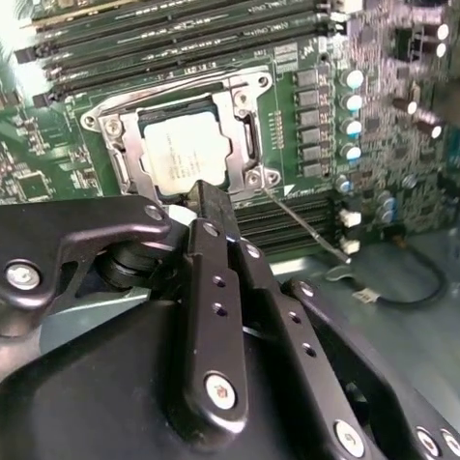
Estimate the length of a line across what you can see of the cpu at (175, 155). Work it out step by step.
Physical span ≈ 4.9 cm
Edge pixels: (142, 163), (229, 144)
Apparent span = √((229 − 142)² + (163 − 144)²) = 89 px
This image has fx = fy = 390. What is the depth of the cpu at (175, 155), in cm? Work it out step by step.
Depth = focal length × physical span / apparent span = 390 × 4.9 / 89 = 21.5 cm
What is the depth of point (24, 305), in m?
0.07
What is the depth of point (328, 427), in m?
0.06
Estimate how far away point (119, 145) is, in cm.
21.1
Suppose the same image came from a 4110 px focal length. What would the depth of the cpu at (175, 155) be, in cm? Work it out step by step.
Depth = focal length × physical span / apparent span = 4110 × 4.9 / 89 = 226.3 cm
